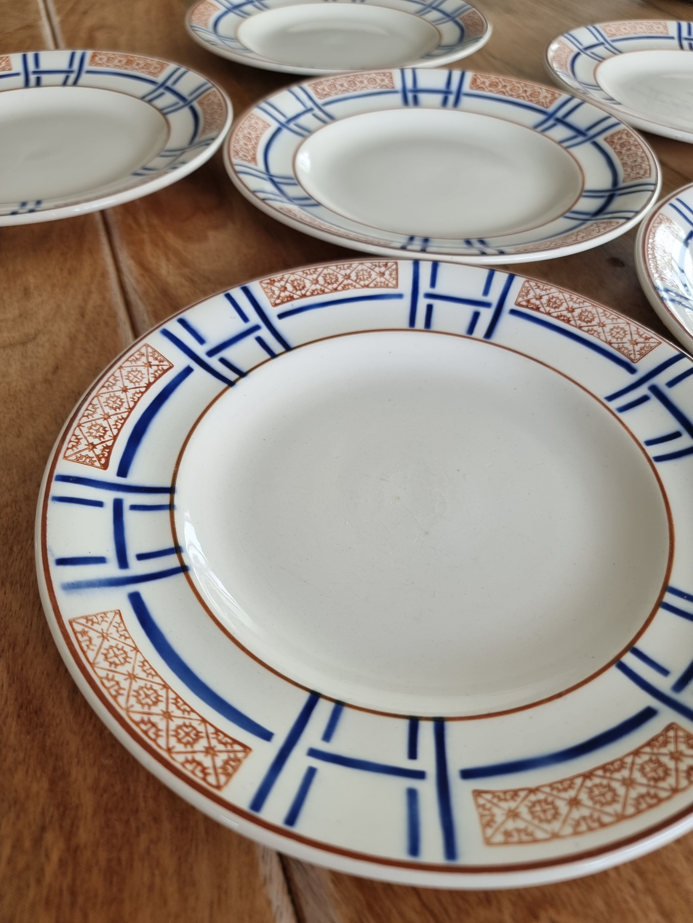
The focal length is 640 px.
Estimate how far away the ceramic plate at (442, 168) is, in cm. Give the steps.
Edges: (224, 147), (660, 186)
True size: about 25.3 cm
Size in pixels = sqrt((660 - 224)^2 + (186 - 147)^2) = 438 px
Distance from the camera = focal length * true size / size in pixels = 640 * 25.3 / 438 = 37.0 cm
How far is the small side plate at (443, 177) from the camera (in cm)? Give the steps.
Edges: (227, 166), (659, 166)
True size: about 25.0 cm
Size in pixels = 659 - 227 = 432 px
Distance from the camera = focal length * true size / size in pixels = 640 * 25.0 / 432 = 37.0 cm
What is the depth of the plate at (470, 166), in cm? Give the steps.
Edges: (226, 144), (659, 186)
True size: about 25.1 cm
Size in pixels = sqrt((659 - 226)^2 + (186 - 144)^2) = 435 px
Distance from the camera = focal length * true size / size in pixels = 640 * 25.1 / 435 = 36.9 cm
